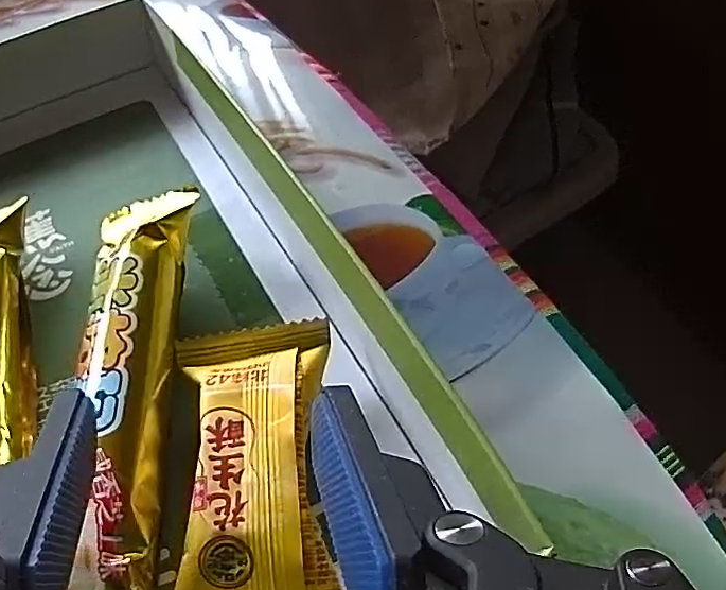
Of the flat gold peanut-candy packet at [253, 513] and the spot at pixel [725, 237], the camera is closer to the flat gold peanut-candy packet at [253, 513].
Between the spot at pixel [152, 58] and the spot at pixel [534, 380], the one closer to the camera is the spot at pixel [534, 380].
The spot at pixel [624, 1] lies at a distance from the flat gold peanut-candy packet at [253, 513] of about 84.3 centimeters.
The distance from the camera to the spot at pixel [534, 39] is 58.2 centimeters.
The spot at pixel [107, 189] has a depth from the camera of 21.1 centimeters.
The spot at pixel [181, 533] is at a depth of 13.1 centimeters.
Seen from the camera, the spot at pixel [624, 1] lies at a depth of 75.4 centimeters.
